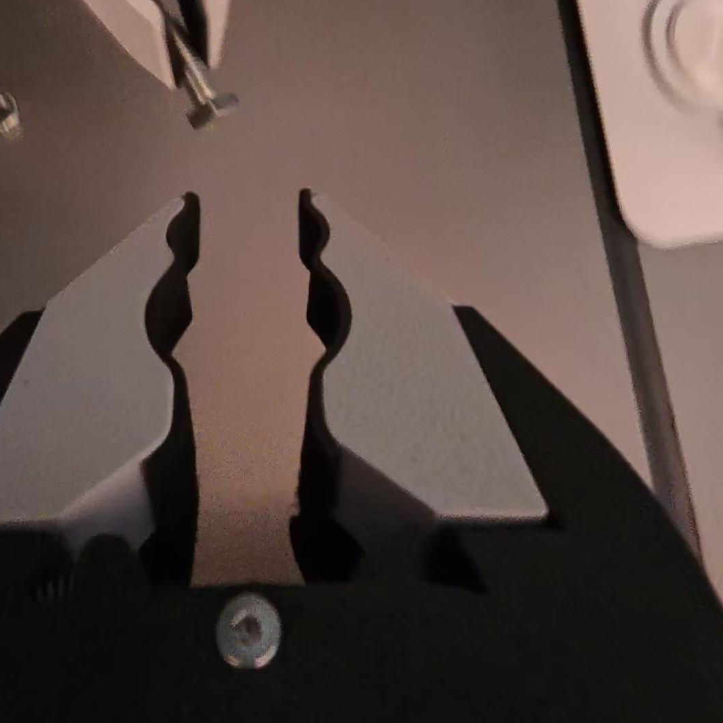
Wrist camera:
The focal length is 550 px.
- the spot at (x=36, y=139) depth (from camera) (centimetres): 20.8
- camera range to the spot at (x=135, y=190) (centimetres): 22.9
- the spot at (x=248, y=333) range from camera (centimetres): 25.8
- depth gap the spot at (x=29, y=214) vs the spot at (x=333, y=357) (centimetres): 12.3
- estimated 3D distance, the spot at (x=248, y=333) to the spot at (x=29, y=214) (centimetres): 11.3
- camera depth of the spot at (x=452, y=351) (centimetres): 9.1
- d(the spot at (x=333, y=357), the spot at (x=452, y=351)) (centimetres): 1.9
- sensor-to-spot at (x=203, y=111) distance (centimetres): 15.3
